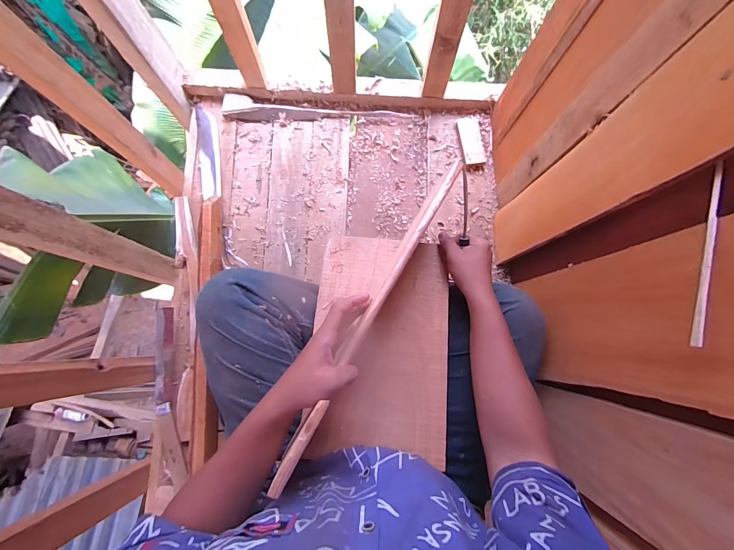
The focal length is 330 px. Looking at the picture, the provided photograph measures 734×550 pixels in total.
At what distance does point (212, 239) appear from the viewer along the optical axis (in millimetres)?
645

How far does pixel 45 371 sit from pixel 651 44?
2.681 feet

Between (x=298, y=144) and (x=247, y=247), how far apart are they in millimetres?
267

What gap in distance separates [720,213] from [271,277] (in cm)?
51.2

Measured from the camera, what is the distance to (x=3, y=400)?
1.338ft

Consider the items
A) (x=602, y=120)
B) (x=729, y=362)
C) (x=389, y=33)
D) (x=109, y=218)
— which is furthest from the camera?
(x=389, y=33)

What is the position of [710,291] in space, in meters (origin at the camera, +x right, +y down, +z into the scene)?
(0.293, 0.015, 0.283)

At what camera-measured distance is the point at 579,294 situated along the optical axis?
0.457 metres

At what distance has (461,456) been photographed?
1.629 ft

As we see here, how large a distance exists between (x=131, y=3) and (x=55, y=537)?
85.4cm

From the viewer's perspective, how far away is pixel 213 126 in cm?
76.8

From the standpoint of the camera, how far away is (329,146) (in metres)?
0.767

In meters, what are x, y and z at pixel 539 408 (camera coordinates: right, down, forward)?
(0.213, 0.165, 0.407)

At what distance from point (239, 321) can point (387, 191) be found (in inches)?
17.62

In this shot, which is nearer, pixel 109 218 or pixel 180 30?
pixel 109 218

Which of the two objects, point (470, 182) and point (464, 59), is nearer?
point (470, 182)

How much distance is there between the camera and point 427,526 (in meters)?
0.296

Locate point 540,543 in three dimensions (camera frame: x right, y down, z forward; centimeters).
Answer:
(15.0, 23.3, 28.6)

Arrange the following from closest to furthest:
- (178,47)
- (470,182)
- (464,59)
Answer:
(470,182) → (178,47) → (464,59)

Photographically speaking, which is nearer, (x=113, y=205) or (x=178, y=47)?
(x=113, y=205)

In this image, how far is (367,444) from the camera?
0.461 m

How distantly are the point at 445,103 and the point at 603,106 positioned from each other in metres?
0.405

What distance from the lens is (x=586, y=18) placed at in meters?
0.451
